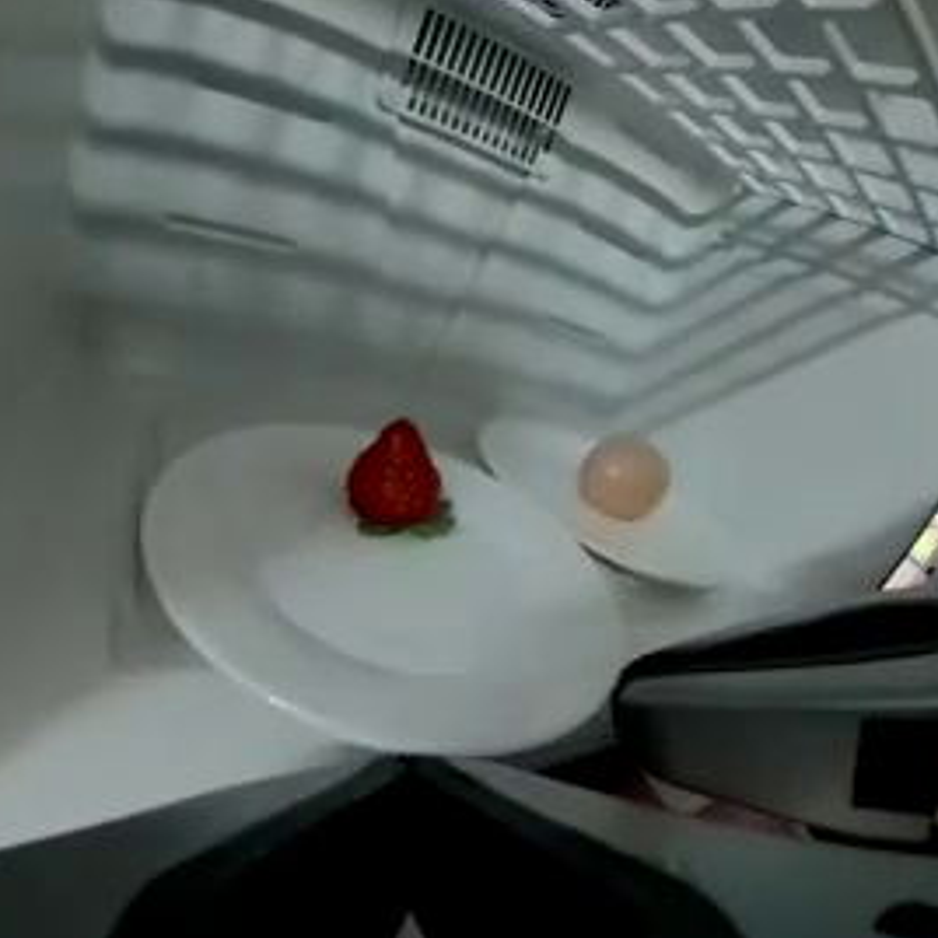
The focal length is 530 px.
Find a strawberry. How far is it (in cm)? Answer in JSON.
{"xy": [390, 481], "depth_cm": 15.9}
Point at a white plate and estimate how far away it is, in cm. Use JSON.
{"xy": [474, 642], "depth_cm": 14.8}
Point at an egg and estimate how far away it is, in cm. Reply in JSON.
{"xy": [624, 474], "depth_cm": 24.9}
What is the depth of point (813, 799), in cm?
8.0
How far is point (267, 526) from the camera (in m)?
0.15
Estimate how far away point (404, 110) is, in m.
0.20
